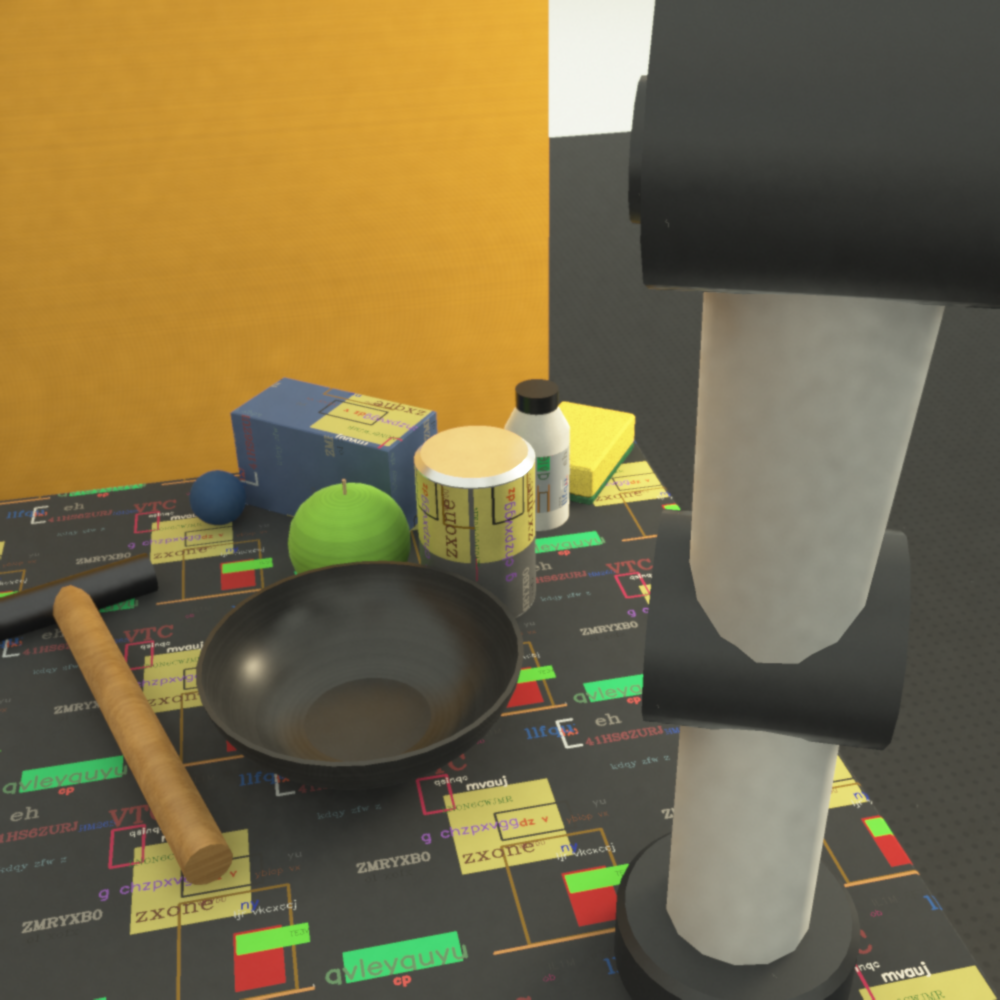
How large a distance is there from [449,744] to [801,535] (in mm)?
296

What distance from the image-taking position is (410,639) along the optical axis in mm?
741

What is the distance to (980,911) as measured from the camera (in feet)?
5.598

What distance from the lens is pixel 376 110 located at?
44.46 inches

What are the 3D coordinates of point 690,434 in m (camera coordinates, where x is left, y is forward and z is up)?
(-0.457, 2.923, 0.157)

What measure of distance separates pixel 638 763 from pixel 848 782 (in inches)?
4.40

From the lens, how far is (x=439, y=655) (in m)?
0.731

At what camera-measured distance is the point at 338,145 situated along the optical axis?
1.138 metres

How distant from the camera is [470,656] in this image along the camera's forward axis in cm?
71.9

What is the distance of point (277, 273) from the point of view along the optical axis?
118.8 cm

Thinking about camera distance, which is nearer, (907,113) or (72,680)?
(907,113)

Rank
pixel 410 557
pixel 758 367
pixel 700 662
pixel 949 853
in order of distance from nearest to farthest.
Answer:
pixel 758 367 < pixel 700 662 < pixel 410 557 < pixel 949 853

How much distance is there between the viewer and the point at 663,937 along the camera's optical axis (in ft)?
1.725

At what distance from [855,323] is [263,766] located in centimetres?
42.5

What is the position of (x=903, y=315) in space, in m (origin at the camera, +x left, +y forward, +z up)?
(-0.097, 0.293, 0.044)

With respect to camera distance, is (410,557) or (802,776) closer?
(802,776)

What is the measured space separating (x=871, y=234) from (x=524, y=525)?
0.498 meters
